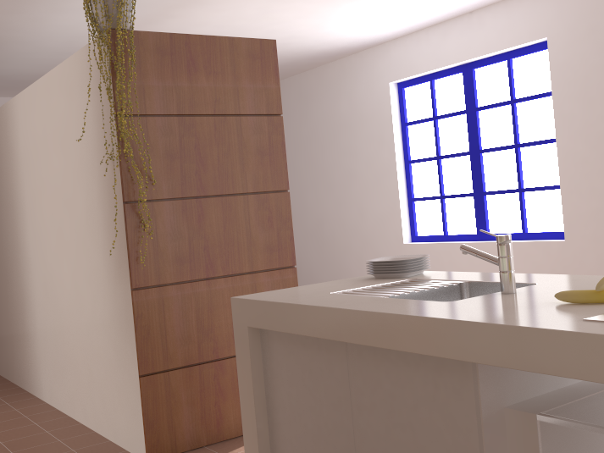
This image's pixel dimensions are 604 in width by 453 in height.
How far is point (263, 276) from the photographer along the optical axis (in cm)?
386

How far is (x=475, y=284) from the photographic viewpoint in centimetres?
257

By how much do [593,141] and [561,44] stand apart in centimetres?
72

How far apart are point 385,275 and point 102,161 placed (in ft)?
4.83

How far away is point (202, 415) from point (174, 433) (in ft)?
0.51

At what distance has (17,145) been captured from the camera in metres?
5.01

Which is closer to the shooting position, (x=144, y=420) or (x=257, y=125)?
(x=144, y=420)

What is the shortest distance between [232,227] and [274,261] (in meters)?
0.30

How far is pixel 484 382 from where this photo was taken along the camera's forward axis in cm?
187

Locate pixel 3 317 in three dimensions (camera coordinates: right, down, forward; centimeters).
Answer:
(-225, 69, 578)

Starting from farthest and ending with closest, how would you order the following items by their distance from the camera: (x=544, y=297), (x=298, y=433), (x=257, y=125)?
(x=257, y=125) > (x=298, y=433) > (x=544, y=297)

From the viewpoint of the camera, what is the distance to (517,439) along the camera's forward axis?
6.15ft

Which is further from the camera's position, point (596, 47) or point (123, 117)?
point (596, 47)

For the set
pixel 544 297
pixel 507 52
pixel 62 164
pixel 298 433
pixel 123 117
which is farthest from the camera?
pixel 507 52

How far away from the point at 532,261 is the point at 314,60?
2.94m

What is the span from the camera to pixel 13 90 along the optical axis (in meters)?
7.37

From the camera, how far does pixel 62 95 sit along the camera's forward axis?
411cm

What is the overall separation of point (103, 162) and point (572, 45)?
3234 mm

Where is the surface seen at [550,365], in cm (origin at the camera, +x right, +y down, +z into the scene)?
(53, 30, 159)

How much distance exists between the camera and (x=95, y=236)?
3848mm

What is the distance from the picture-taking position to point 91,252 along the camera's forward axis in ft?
12.9

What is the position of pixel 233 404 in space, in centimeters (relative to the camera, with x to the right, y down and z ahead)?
(-34, 88, 374)

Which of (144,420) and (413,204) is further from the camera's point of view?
(413,204)
